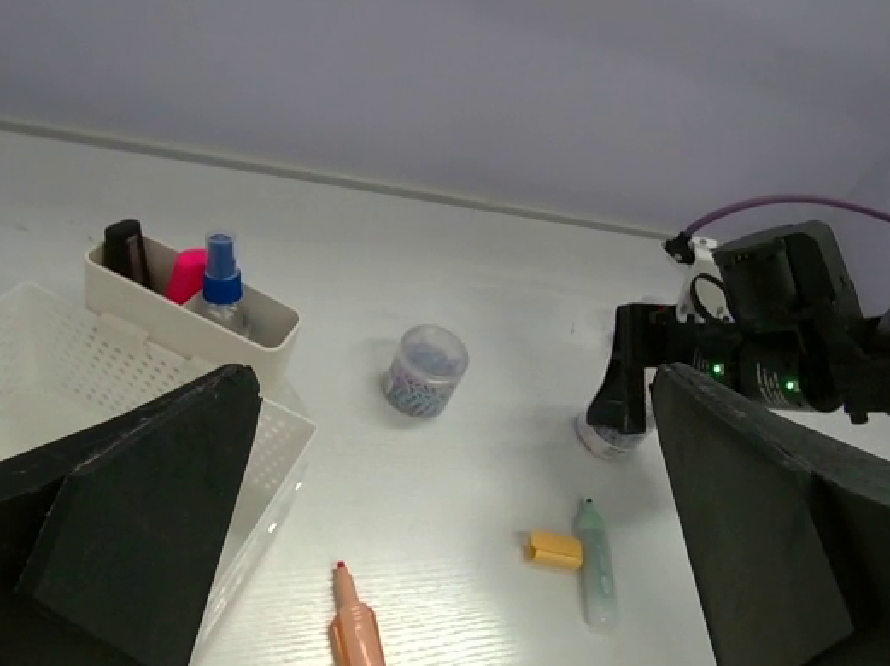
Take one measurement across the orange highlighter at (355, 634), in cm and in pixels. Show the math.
Physical span ≈ 2.7 cm
Edges: (331, 639), (376, 630)
Span in pixels = √((376 − 331)² + (639 − 630)²) = 46 px
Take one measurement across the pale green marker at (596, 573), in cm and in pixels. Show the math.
Physical span ≈ 10.0 cm
Edges: (588, 499), (603, 631)
Span in pixels = √((603 − 588)² + (631 − 499)²) = 133 px
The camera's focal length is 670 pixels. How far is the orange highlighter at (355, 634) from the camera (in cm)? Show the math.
Depth = focal length × physical span ÷ span in pixels = 670 × 2.7 ÷ 46 = 39.3 cm
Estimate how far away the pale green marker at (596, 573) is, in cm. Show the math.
Depth = focal length × physical span ÷ span in pixels = 670 × 10.0 ÷ 133 = 50.4 cm
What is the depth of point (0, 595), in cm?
7.1
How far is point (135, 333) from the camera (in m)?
0.380
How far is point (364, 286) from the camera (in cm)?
63.6
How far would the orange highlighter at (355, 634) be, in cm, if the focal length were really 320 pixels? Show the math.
Depth = focal length × physical span ÷ span in pixels = 320 × 2.7 ÷ 46 = 18.8 cm
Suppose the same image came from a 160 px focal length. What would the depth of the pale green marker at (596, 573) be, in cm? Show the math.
Depth = focal length × physical span ÷ span in pixels = 160 × 10.0 ÷ 133 = 12.0 cm
